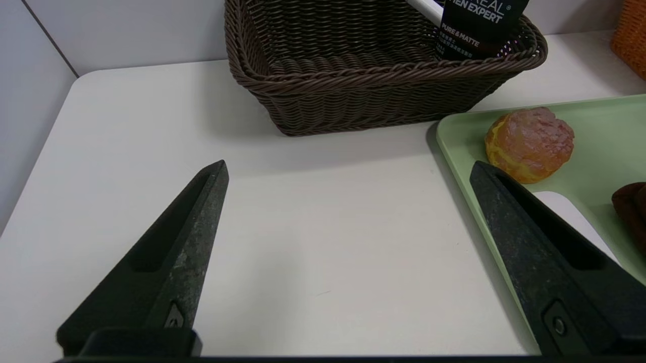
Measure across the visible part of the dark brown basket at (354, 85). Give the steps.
Real size ≈ 27.0 cm
Opposite edges: (229, 68), (534, 68)
Apparent size = 534 - 229 = 305 px
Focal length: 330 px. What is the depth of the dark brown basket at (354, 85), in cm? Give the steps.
Distance = focal length * real size / apparent size = 330 * 27.0 / 305 = 29.2 cm
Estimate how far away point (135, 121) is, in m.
0.38
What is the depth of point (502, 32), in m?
0.29
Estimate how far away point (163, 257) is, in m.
0.08
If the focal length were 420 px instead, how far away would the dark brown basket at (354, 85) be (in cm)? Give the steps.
Distance = focal length * real size / apparent size = 420 * 27.0 / 305 = 37.2 cm
